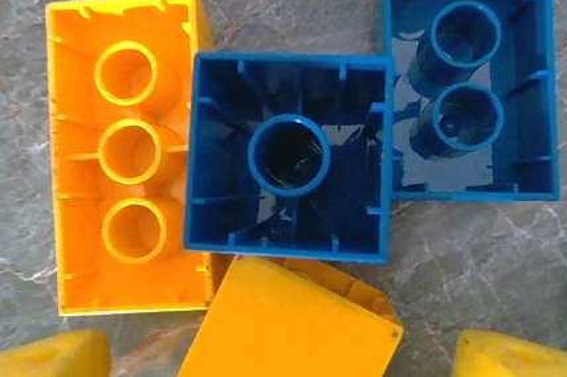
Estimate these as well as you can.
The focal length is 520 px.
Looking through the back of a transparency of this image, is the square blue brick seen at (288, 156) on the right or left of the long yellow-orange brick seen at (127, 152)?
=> Left
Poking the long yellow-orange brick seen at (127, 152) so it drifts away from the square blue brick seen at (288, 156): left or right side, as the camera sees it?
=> Right
